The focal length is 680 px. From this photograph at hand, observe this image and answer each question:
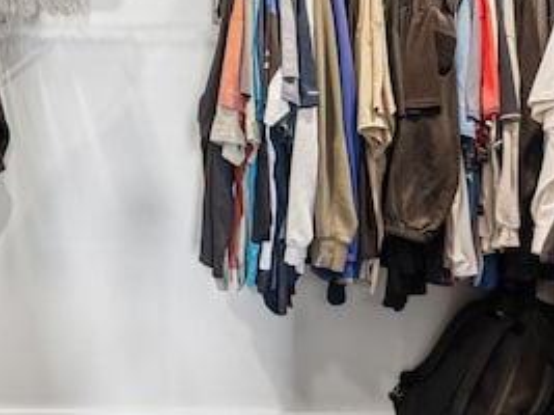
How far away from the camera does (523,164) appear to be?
1957 millimetres

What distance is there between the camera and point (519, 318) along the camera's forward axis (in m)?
2.23

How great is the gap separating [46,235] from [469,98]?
1.44 m

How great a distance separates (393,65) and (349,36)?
143mm

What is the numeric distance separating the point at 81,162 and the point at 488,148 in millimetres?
1301

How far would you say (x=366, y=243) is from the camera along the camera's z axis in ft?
6.31

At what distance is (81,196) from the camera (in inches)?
91.4

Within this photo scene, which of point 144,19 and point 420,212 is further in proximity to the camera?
point 144,19

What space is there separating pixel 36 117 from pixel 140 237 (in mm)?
553

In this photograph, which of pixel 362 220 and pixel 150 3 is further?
pixel 150 3

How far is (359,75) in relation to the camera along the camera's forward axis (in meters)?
1.87

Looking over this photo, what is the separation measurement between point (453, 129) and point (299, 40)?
47 cm

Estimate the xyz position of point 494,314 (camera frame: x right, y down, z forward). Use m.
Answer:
(0.68, 0.33, 2.32)

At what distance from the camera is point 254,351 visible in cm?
244

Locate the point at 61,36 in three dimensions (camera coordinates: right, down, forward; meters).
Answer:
(-0.74, -0.59, 2.25)

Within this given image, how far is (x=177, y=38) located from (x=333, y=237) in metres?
0.93

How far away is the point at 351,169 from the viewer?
188 centimetres

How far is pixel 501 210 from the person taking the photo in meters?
1.93

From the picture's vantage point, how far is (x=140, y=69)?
2302 mm

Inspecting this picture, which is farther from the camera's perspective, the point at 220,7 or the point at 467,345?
the point at 467,345

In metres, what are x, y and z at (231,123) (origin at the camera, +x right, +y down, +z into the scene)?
(-0.13, -0.23, 1.86)
